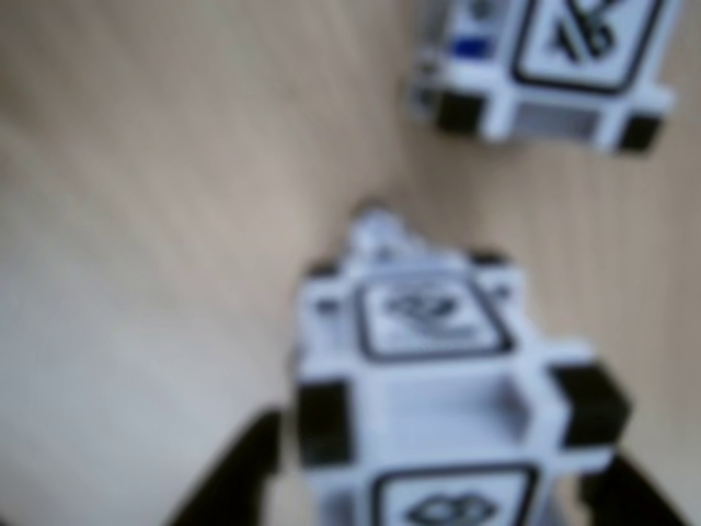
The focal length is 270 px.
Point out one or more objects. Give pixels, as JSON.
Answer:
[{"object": "held cube", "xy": [433, 362]}, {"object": "lone cube", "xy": [547, 66]}]

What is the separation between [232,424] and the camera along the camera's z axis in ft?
0.636

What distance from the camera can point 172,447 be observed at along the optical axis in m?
0.203

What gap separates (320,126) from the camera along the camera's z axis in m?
0.117

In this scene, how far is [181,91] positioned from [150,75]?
0.50 inches

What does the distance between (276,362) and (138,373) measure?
8.9 centimetres

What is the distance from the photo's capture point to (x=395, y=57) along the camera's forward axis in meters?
0.107

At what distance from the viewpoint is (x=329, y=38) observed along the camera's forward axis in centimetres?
10.4

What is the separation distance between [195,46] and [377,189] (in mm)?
92

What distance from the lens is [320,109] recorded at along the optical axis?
0.374ft

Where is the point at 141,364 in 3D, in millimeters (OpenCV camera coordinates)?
(-126, 64, 169)

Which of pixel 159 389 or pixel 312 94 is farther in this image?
pixel 159 389

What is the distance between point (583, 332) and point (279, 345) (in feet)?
0.617

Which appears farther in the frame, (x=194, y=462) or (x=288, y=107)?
(x=194, y=462)

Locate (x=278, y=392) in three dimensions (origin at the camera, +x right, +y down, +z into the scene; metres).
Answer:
(-0.043, 0.088, 0.182)

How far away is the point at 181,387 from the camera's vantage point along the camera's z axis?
17.8cm

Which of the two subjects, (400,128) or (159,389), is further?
(159,389)

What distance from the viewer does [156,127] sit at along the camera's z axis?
11.6cm
